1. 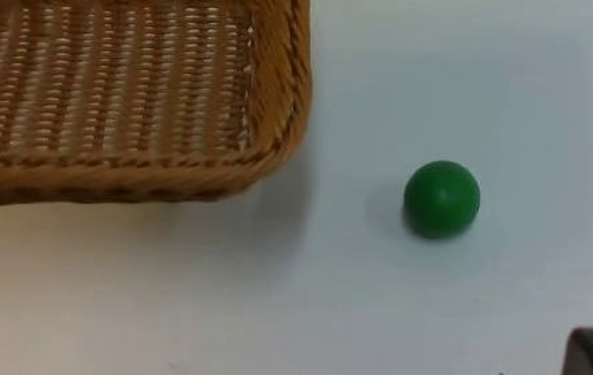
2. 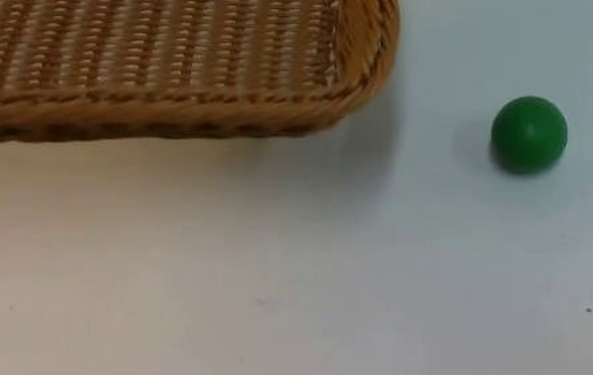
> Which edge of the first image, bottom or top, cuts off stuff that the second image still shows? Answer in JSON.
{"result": "bottom"}
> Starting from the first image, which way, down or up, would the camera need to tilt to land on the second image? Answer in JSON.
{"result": "down"}
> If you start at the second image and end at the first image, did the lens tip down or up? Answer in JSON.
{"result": "up"}
